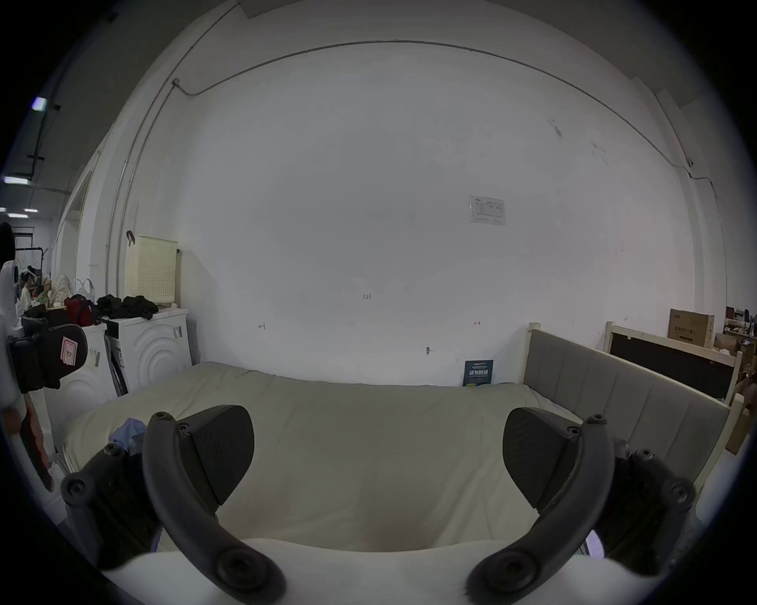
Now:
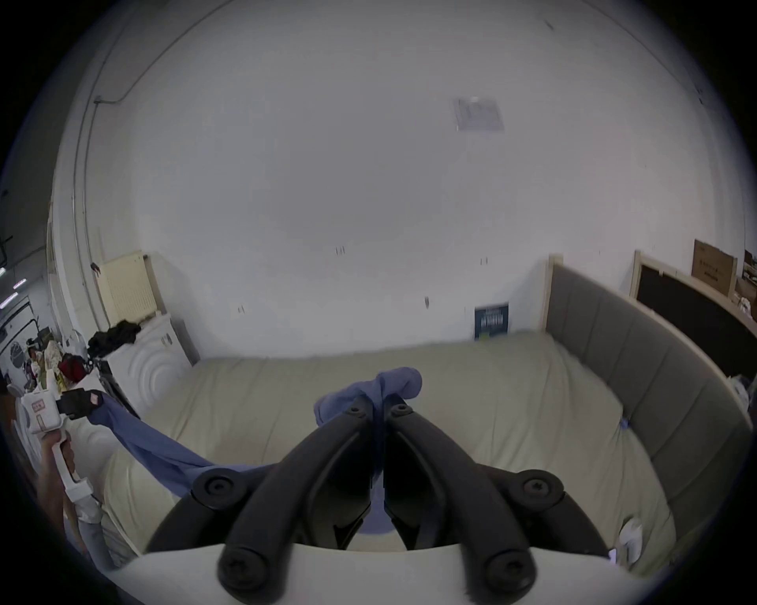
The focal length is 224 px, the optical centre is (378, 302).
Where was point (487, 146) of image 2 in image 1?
[491, 235]
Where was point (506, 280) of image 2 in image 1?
[493, 340]
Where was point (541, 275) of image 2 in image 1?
[522, 339]
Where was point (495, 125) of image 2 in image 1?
[499, 219]
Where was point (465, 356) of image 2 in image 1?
[455, 396]
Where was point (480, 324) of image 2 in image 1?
[468, 374]
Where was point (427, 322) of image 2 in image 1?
[425, 367]
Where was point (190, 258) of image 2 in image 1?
[225, 267]
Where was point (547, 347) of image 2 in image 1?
[523, 394]
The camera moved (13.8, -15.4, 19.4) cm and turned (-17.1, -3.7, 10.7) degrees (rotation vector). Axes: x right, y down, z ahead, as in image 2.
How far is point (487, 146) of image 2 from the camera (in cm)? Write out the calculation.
Match in image 1: (491, 235)
Lens distortion: too large to triangulate
Estimated depth ~ 70.9 cm
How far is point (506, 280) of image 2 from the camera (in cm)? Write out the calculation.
Match in image 1: (493, 340)
Lens distortion: too large to triangulate
Estimated depth ~ 91.4 cm
